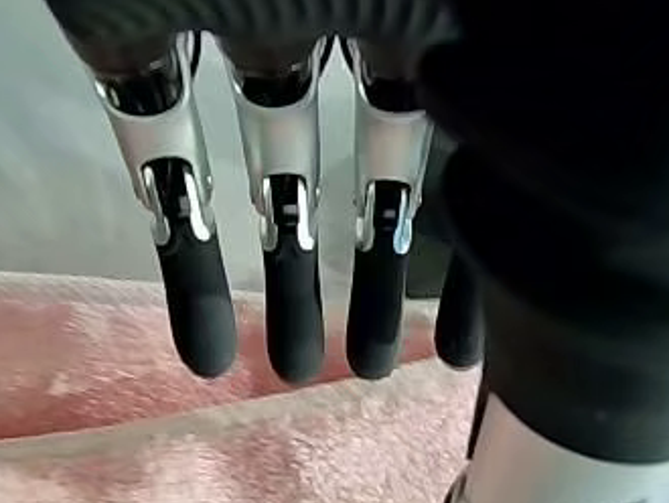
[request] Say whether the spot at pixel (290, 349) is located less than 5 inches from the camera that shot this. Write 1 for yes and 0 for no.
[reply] 0
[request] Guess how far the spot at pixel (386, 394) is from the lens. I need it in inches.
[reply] Approximately 7.6 inches.
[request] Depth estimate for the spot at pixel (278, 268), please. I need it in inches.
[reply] Its depth is about 6.6 inches.
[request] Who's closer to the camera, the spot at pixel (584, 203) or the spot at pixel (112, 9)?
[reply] Should be the spot at pixel (584, 203).
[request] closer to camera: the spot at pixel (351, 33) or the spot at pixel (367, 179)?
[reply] the spot at pixel (351, 33)
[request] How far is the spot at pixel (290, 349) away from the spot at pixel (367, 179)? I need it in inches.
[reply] 2.2 inches
